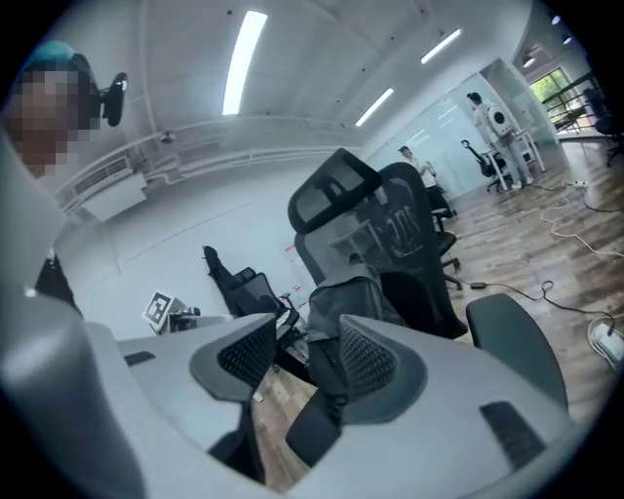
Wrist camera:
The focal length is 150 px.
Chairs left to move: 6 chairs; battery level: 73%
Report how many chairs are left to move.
6 chairs.
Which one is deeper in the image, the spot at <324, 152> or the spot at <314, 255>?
the spot at <324, 152>
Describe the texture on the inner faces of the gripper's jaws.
A dark, grid-like textured surface.
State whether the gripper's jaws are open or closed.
Open.
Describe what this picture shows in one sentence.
A tilted fisheye view of a bright office with black mesh chairs, some draped with dark fabric, a few people in the background, and grey gripper jaws in the foreground.
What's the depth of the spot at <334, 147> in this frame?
roughly 11.3 feet
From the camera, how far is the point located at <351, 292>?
roughly 1.0 feet
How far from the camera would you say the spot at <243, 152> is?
roughly 6.8 feet
